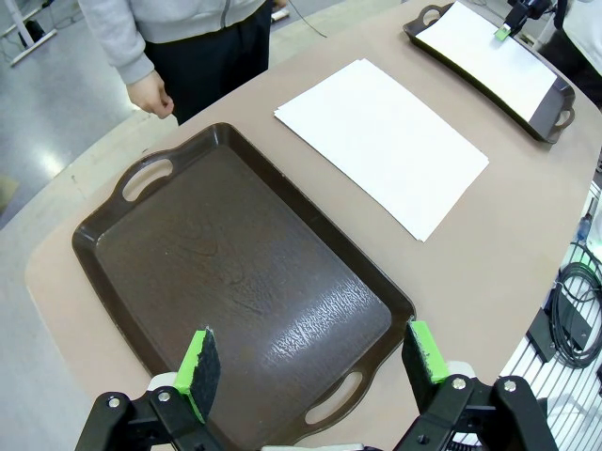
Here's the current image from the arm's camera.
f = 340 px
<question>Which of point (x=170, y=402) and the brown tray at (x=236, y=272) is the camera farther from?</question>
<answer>the brown tray at (x=236, y=272)</answer>
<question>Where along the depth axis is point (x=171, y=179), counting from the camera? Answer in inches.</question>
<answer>18.1 inches</answer>
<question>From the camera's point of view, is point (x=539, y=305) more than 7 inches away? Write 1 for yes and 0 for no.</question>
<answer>1</answer>
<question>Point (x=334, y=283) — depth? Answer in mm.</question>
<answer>417 millimeters</answer>
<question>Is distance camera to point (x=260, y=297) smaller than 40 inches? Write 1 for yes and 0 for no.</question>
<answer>1</answer>
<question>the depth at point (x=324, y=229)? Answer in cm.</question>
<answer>42.9 centimeters</answer>
